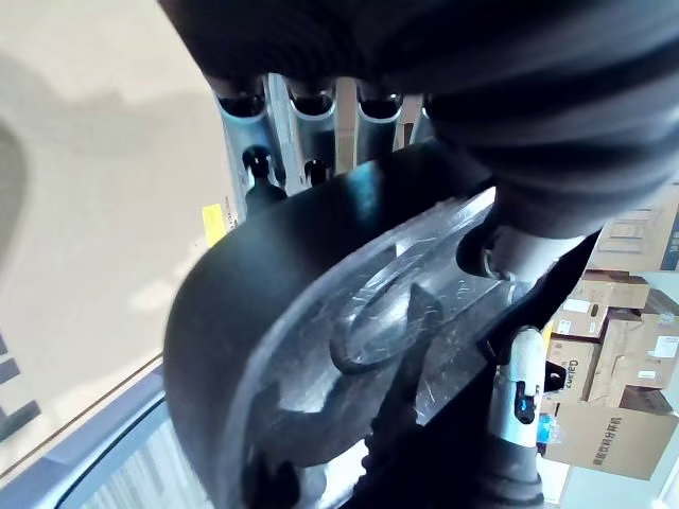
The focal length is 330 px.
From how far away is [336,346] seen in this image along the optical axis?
0.174 metres

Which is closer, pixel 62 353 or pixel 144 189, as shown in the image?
pixel 62 353

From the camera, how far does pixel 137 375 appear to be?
0.341 metres

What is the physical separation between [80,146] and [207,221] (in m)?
0.164

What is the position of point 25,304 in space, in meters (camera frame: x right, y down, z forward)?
(-0.233, 0.020, 0.241)

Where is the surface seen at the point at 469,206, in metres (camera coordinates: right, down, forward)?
(0.039, -0.023, 0.106)

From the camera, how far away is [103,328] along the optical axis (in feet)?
0.991

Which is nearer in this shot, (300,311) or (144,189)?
(300,311)

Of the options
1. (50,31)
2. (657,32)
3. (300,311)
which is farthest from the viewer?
(50,31)

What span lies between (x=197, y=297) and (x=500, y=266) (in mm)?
103

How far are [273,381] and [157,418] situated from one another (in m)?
0.356

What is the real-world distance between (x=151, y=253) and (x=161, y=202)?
5.5 cm

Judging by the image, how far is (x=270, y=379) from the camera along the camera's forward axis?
0.146 m

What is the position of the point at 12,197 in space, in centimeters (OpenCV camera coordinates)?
(-22.7, -5.4, 22.3)

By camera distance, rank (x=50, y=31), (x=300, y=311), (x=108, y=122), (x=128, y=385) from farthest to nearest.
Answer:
(x=128, y=385) > (x=108, y=122) > (x=50, y=31) > (x=300, y=311)

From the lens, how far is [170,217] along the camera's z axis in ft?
1.181

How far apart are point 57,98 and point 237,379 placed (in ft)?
0.942

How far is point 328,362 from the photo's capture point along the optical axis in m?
0.177

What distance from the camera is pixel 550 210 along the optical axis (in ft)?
0.246

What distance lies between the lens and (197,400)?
0.105 metres

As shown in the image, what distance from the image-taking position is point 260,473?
0.150 m

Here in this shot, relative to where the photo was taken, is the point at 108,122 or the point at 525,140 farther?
the point at 108,122

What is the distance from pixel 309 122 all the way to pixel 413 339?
5.69 inches
